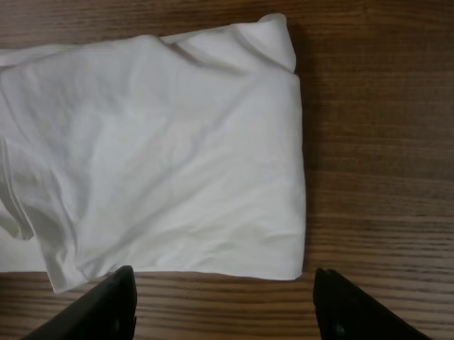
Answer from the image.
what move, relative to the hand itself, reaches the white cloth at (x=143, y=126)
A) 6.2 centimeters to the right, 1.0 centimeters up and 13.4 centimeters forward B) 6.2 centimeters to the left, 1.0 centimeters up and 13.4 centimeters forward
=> B)
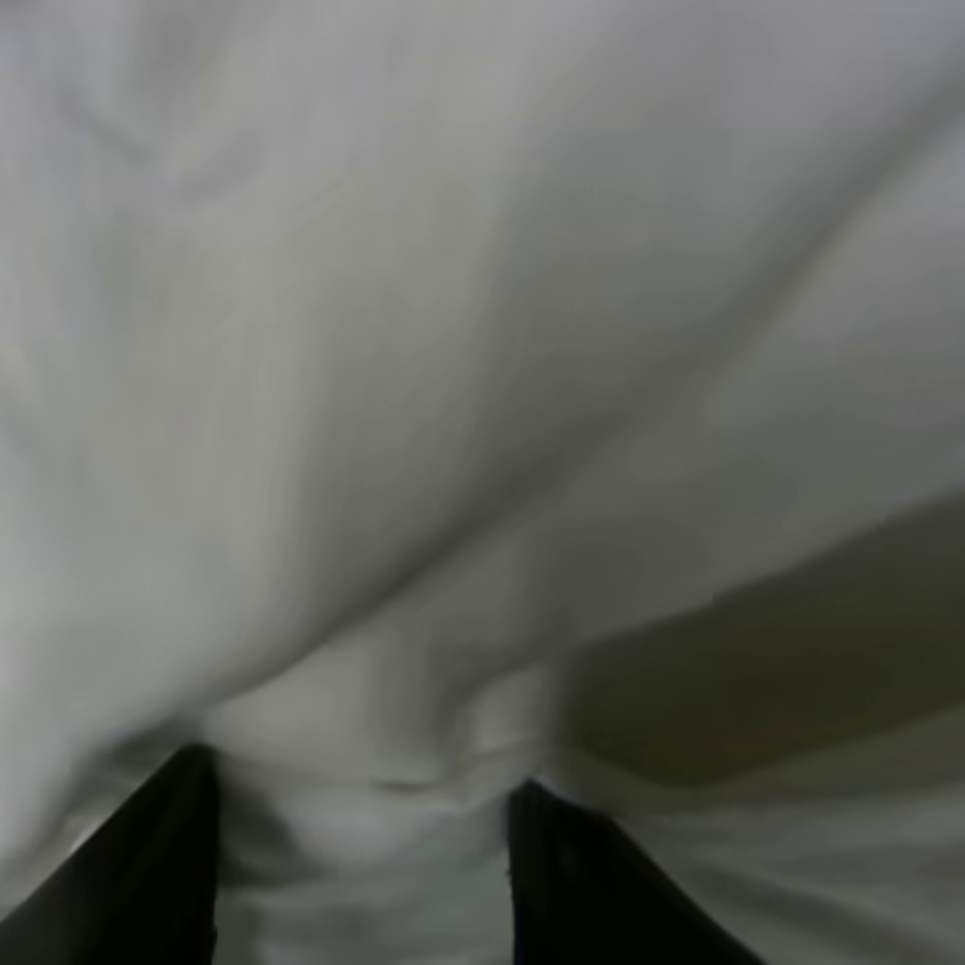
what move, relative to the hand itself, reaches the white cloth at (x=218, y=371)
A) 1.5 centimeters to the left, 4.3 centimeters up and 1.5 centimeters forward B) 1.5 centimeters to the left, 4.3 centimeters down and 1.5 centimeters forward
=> A)
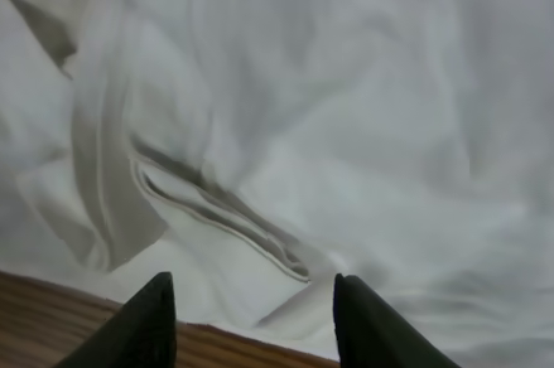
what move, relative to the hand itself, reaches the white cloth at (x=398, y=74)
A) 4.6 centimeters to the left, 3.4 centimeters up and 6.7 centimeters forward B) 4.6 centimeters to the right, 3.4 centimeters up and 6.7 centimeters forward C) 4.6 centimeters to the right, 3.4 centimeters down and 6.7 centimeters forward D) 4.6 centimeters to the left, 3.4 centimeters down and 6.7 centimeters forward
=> B)
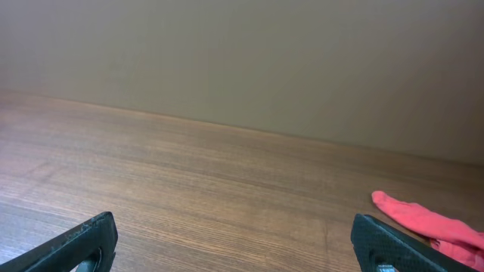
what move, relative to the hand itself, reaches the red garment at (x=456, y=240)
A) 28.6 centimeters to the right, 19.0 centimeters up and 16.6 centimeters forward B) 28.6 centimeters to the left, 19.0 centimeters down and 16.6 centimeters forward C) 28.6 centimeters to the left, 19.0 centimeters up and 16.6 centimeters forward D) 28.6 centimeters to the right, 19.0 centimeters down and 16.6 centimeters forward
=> D)
